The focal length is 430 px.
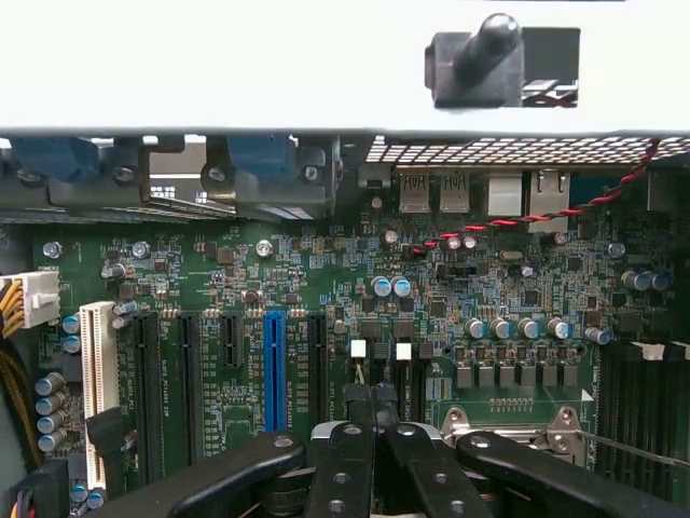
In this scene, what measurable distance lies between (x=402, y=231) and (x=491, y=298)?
5.5 centimetres

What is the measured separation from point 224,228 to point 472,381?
0.468 feet

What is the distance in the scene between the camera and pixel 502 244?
0.206m

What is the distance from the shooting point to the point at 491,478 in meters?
0.093

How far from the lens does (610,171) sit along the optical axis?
17.5 cm

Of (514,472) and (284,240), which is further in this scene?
(284,240)

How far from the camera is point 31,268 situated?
20.3 cm

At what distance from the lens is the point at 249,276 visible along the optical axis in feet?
0.671

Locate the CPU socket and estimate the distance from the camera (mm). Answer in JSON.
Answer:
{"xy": [518, 426], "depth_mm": 212}

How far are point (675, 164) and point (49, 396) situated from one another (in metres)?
0.292

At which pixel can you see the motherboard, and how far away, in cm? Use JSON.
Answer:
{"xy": [325, 281], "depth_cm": 20.5}

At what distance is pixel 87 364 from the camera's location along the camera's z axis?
7.51 inches

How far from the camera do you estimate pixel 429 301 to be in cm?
20.7

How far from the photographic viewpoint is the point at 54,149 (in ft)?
0.261

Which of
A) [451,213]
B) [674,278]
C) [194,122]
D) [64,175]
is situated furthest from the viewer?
[674,278]

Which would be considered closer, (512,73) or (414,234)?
(512,73)

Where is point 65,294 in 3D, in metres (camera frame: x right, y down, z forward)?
(-0.134, 0.014, 0.203)

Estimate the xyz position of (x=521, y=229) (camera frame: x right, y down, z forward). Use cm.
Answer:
(7.7, -1.5, 18.4)

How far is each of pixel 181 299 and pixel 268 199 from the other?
130 mm
